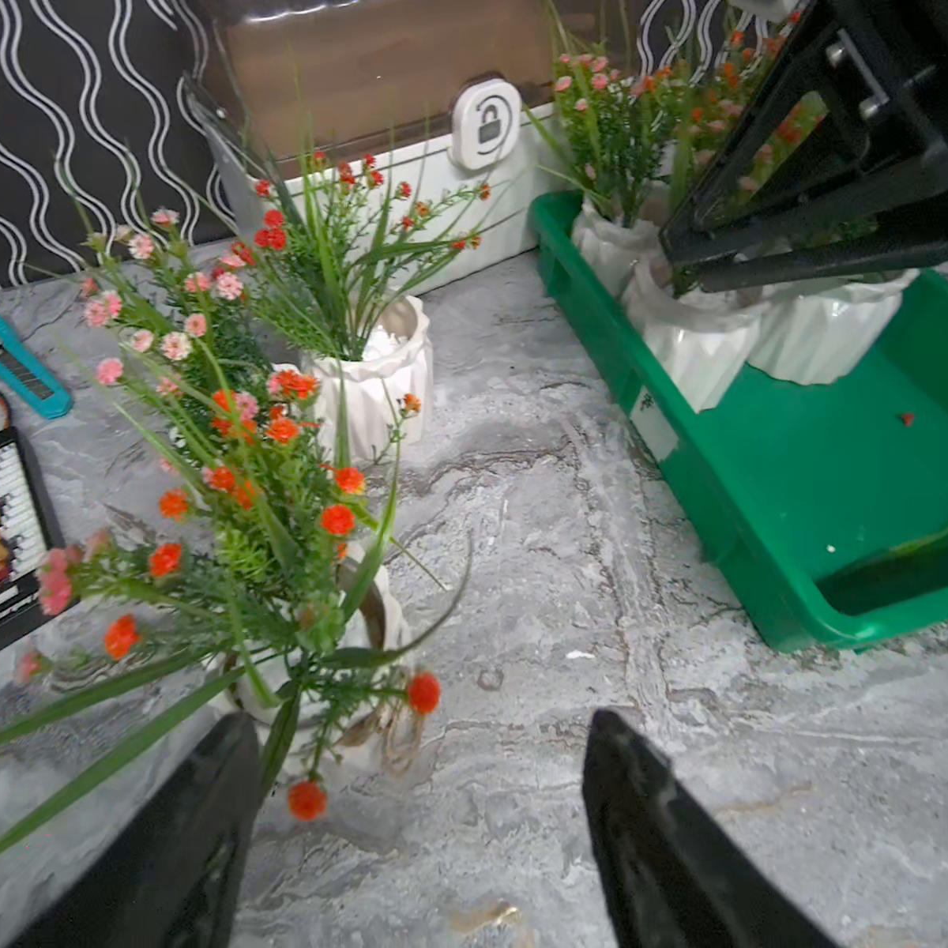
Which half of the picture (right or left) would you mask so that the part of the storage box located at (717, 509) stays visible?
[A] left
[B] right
[A] left
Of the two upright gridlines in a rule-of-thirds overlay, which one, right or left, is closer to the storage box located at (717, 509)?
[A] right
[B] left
[A] right
